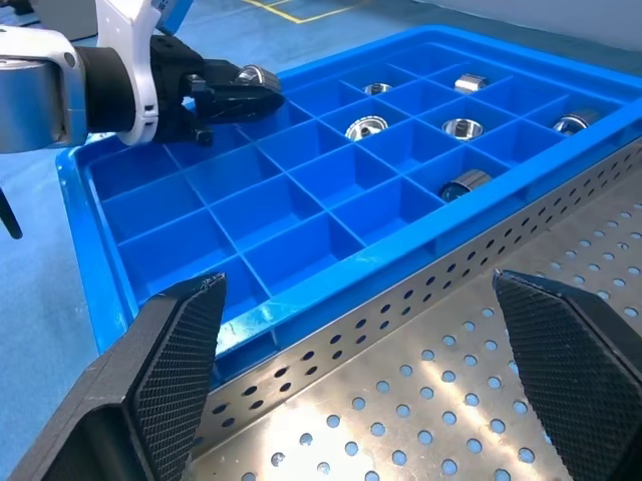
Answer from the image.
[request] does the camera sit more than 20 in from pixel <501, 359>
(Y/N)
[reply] N
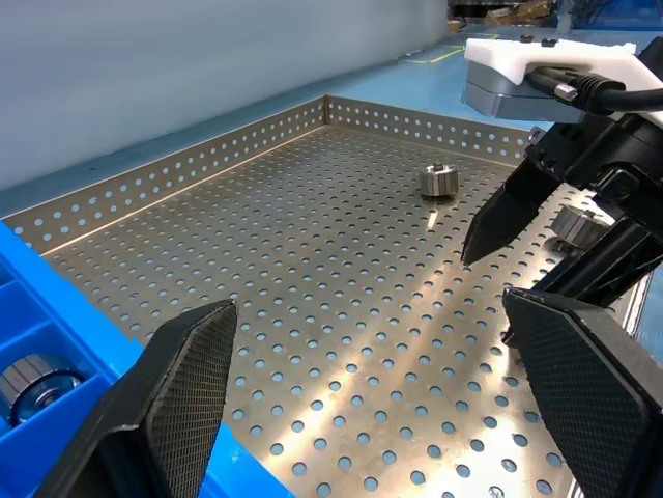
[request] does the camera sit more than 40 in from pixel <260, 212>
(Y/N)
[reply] N
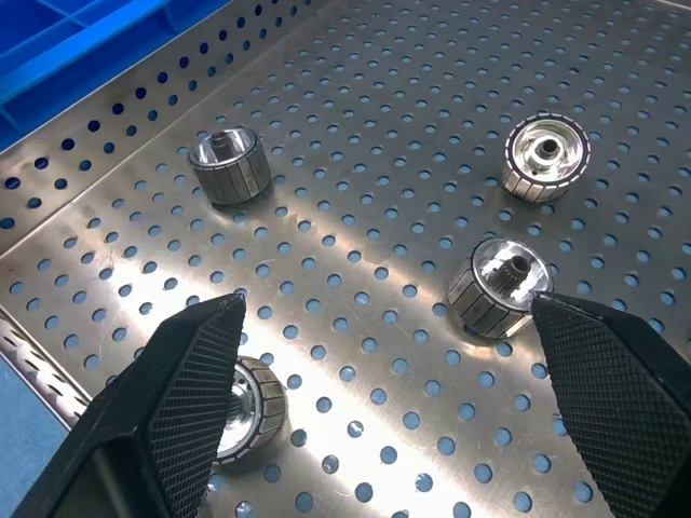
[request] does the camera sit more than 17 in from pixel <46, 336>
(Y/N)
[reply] N
